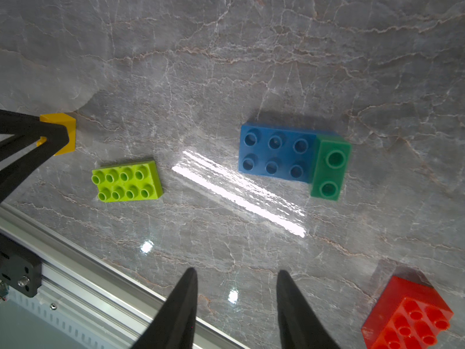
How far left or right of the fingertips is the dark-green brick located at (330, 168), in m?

Something like 0.051 m to the right.

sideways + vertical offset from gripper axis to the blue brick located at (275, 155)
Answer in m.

The in-plane displacement from the gripper axis to the blue brick located at (275, 155) amounts to 0.025 m to the right and 0.037 m up.

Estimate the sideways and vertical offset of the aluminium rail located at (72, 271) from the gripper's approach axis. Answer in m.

You'd move 0.209 m to the left and 0.132 m down.

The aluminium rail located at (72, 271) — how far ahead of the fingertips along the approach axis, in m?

That'd be 0.104 m.

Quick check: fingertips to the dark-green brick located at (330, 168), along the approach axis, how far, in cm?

Close to 3.4 cm.

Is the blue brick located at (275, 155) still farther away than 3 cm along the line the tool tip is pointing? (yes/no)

Yes.

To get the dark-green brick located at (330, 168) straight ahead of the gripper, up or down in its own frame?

Move the gripper up.

